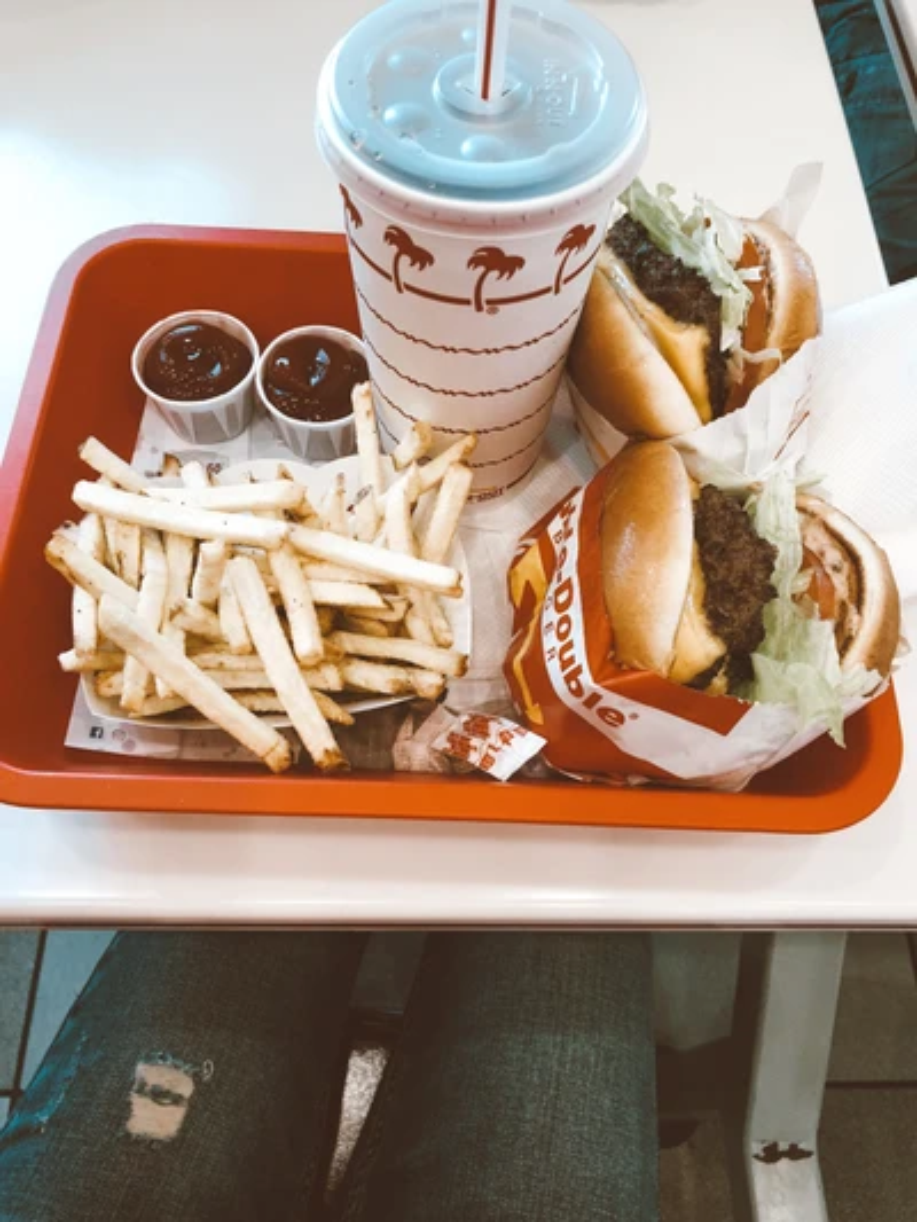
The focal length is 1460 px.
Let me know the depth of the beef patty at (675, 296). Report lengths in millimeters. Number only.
563
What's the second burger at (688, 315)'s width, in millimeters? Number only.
106
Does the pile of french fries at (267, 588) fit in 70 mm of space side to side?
no
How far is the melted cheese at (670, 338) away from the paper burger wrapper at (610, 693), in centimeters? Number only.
14.6
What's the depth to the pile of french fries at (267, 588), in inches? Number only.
21.6
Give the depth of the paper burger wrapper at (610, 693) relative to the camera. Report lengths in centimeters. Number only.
50.4
